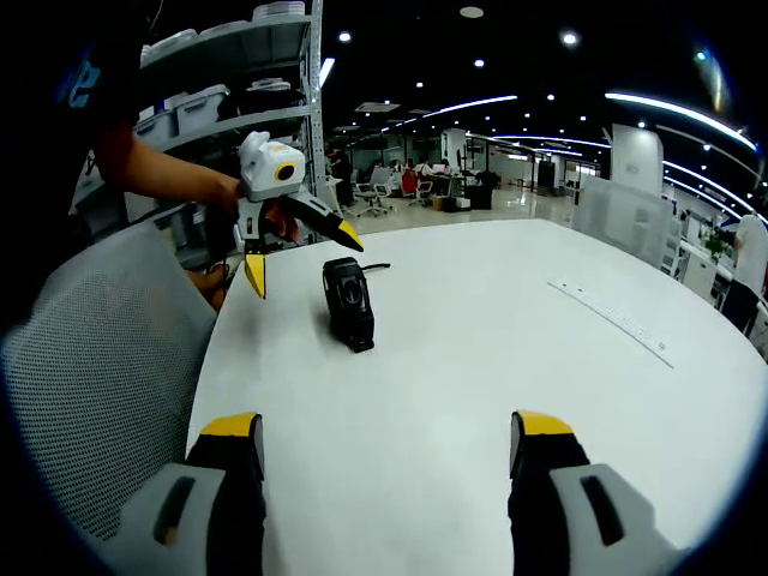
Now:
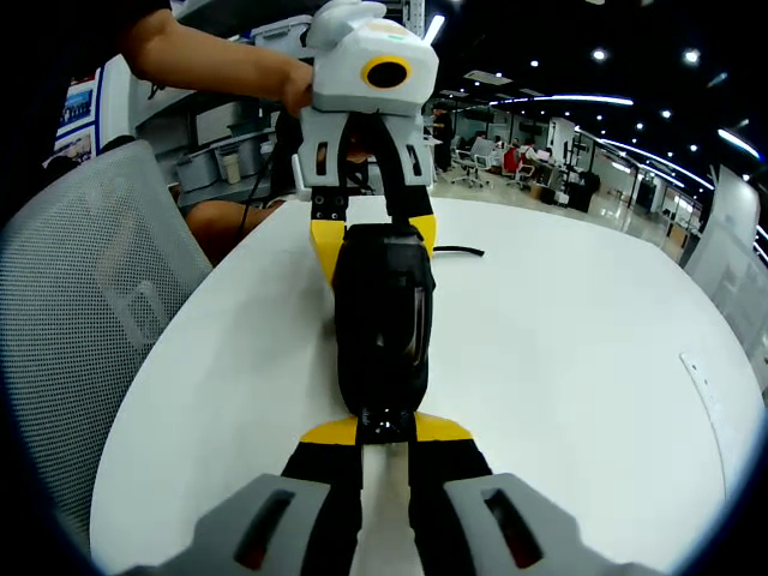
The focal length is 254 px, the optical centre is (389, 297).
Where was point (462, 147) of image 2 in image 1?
[361, 179]
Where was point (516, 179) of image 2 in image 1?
[417, 197]
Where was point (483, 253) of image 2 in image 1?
[389, 265]
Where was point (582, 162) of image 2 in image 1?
[478, 164]
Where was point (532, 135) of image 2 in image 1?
[425, 151]
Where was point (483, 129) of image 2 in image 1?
[378, 156]
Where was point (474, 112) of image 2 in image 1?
[368, 141]
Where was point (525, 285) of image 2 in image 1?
[419, 275]
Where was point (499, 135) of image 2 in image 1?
[395, 158]
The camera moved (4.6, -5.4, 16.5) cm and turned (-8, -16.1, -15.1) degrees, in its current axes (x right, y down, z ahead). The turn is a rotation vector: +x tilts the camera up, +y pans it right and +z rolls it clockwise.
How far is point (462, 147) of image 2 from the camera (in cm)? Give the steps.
Match in image 1: (361, 179)
Lens distortion: too large to triangulate
Depth by eye ~ 435.4 cm
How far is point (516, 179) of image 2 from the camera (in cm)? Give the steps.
Match in image 1: (417, 197)
Lens distortion: too large to triangulate
Depth by eye ~ 409.1 cm
